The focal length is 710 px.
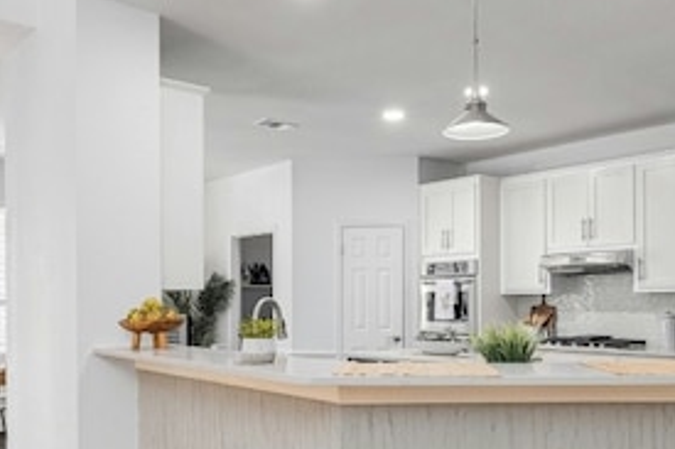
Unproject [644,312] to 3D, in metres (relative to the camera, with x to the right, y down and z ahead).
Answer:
(2.49, 0.73, 5.66)

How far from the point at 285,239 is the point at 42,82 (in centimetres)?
363

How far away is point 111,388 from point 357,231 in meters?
4.02

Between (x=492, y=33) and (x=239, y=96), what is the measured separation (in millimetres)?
1895

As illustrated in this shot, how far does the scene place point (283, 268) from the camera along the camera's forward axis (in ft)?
23.4

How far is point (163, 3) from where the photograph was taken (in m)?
3.57

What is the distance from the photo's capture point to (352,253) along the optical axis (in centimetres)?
705

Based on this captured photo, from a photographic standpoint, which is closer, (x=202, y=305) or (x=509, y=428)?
(x=509, y=428)

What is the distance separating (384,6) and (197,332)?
15.9 feet

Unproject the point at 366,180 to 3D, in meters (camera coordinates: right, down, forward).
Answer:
(0.30, -0.39, 7.14)

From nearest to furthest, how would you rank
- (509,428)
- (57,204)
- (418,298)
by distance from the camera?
(509,428)
(57,204)
(418,298)

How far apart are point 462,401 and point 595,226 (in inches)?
157

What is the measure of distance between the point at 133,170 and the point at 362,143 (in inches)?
129

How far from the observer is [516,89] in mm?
4870

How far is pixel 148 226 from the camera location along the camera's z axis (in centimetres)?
354

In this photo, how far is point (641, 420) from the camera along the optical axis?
212 cm

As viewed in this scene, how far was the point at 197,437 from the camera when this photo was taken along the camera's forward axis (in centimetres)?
290

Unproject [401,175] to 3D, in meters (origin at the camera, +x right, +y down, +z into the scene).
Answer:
(0.63, -0.44, 7.09)

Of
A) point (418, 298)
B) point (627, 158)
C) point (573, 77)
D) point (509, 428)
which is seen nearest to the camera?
point (509, 428)

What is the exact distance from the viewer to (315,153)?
6966 mm

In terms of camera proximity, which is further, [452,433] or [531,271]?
[531,271]

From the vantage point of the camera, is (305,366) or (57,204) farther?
(57,204)

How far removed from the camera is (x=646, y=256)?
5.30 m
